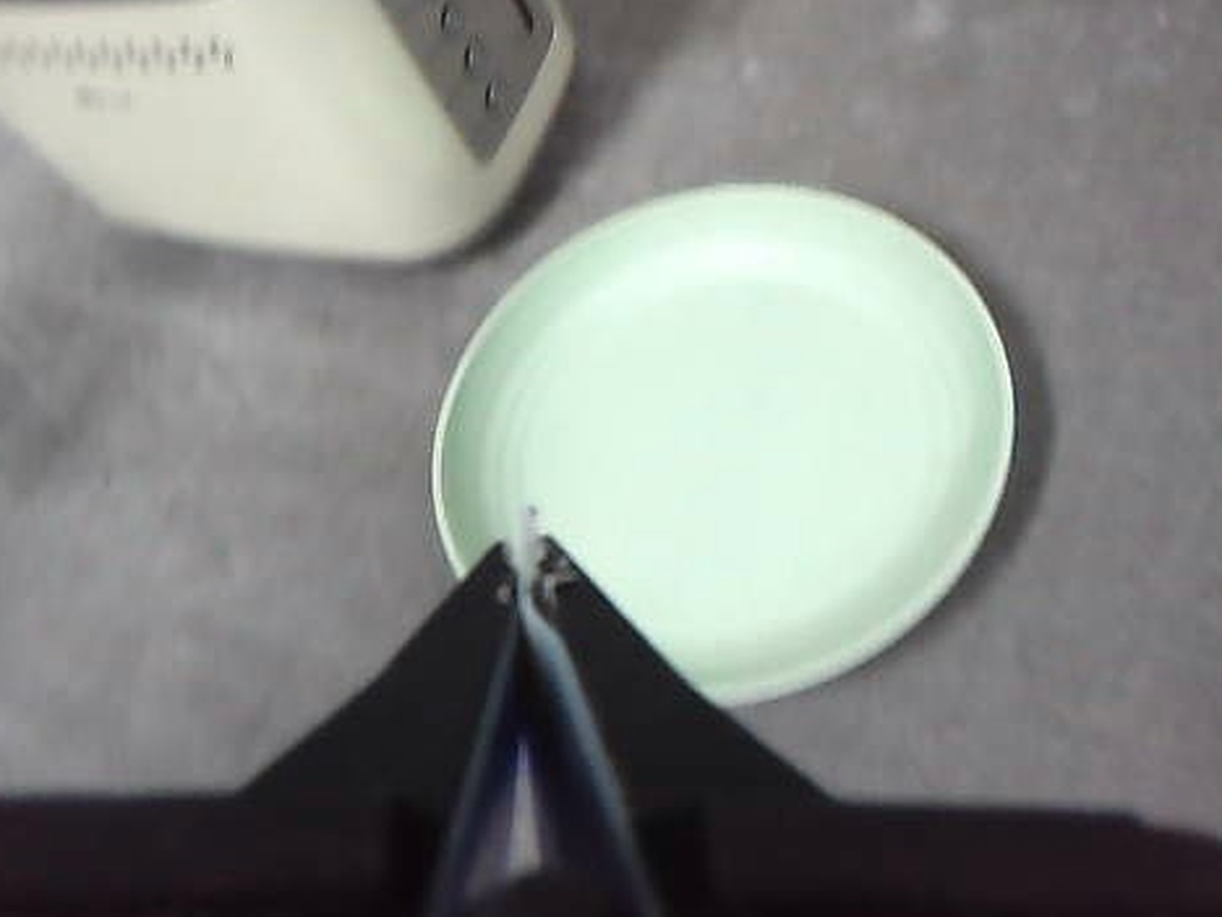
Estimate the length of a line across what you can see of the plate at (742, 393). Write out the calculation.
Physical size ≈ 19.3 cm
Opposite edges: (498, 305), (978, 543)
Apparent size = √((978 − 498)² + (543 − 305)²) = 536 px
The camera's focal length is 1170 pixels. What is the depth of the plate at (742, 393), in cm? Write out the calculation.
Distance from the camera = focal length × physical size / apparent size = 1170 × 19.3 / 536 = 42.1 cm
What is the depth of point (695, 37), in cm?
53.7
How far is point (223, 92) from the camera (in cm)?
42.7
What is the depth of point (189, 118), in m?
0.453
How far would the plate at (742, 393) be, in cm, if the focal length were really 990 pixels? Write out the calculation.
Distance from the camera = focal length × physical size / apparent size = 990 × 19.3 / 536 = 35.6 cm
